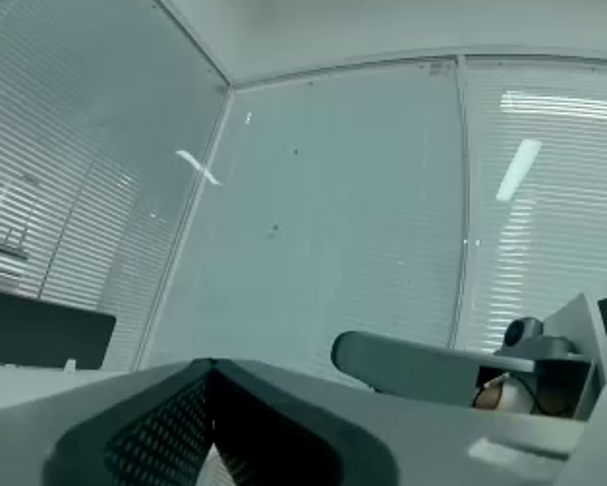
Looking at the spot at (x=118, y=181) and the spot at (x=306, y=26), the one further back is the spot at (x=306, y=26).
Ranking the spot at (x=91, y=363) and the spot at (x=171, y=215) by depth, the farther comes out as the spot at (x=171, y=215).
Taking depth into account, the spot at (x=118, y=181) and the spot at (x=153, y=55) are 597mm apart.
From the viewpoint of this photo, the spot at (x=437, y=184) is 1027mm away.
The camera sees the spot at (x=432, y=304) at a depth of 922mm.
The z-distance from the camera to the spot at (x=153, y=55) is 999mm.
